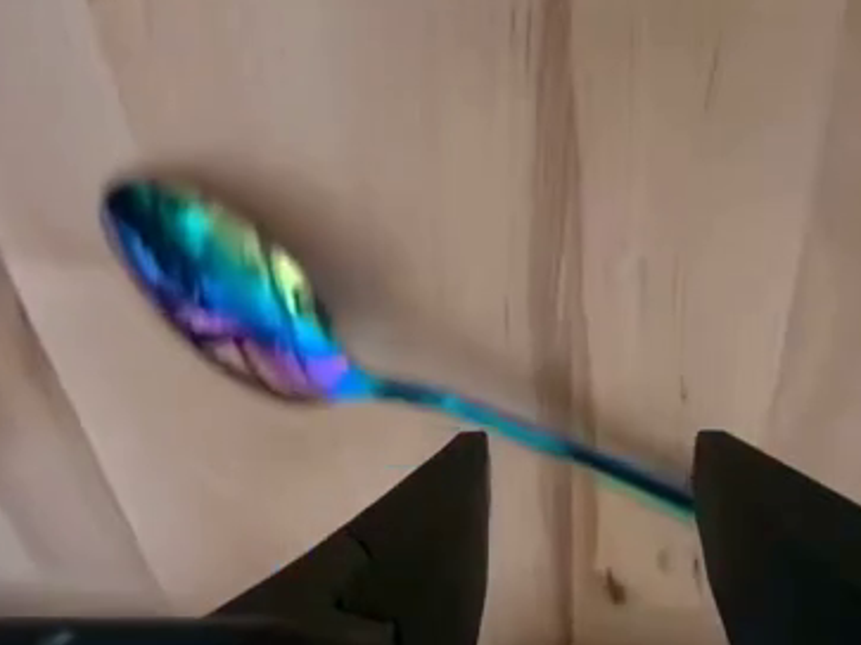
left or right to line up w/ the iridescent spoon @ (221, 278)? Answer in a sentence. With respect to the fingers, the iridescent spoon @ (221, 278) is located on the left.
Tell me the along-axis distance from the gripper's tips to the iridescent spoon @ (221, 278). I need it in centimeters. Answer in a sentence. Moving straight along its axis, the tool tip reaches the level of the iridescent spoon @ (221, 278) after 5.6 centimeters.
